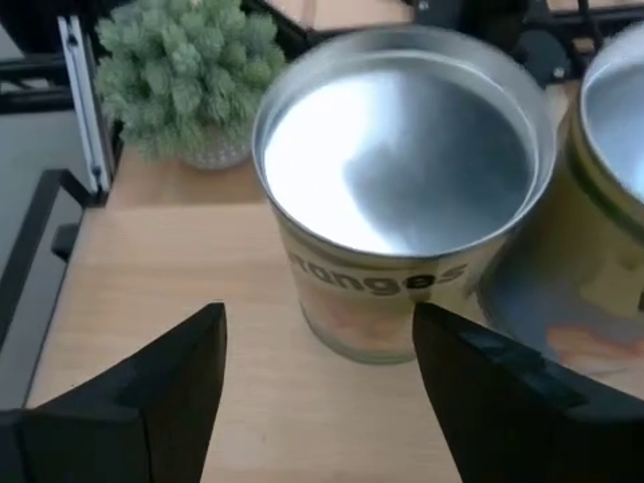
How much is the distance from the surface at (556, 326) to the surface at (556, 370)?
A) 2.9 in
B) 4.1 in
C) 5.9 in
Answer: A)
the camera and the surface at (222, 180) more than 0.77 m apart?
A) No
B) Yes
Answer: A)
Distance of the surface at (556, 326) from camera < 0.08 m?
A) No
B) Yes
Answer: A)
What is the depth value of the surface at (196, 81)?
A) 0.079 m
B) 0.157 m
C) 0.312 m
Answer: C)
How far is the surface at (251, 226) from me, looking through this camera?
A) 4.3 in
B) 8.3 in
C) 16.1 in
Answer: B)
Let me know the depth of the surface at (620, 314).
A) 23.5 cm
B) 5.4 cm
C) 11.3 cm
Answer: C)
